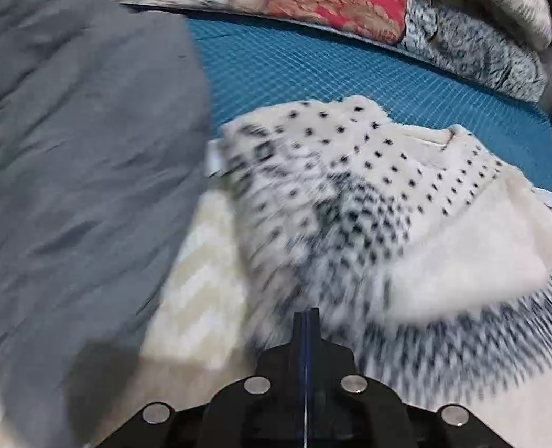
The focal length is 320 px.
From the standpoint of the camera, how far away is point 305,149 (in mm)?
270

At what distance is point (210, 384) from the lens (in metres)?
0.17

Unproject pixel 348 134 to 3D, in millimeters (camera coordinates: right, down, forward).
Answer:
(67, -84, 289)

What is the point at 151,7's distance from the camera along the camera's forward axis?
36.6 centimetres

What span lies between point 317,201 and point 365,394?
0.18 metres

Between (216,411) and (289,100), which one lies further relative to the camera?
(289,100)

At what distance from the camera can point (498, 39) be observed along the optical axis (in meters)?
0.49

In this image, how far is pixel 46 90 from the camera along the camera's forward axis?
0.652 ft

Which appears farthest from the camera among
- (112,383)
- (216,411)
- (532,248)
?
(532,248)

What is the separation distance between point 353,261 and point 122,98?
0.22 metres

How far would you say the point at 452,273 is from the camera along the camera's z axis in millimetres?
239

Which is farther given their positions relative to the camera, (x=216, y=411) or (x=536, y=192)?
(x=536, y=192)

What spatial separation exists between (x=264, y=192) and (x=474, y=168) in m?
0.27

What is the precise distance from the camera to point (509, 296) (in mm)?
243

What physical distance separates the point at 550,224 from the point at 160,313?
475 millimetres

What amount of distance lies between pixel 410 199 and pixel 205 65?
0.27 meters

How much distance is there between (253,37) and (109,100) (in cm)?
25.8

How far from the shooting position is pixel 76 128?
0.20 m

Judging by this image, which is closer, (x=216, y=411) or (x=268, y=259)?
(x=216, y=411)

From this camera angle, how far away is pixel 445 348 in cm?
20.0

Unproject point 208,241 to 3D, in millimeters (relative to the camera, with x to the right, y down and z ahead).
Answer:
(-46, 12, 217)

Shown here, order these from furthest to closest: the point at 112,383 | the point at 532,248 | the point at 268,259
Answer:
the point at 532,248 → the point at 268,259 → the point at 112,383

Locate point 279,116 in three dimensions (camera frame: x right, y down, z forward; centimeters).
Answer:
(0.2, -9.6, 27.9)
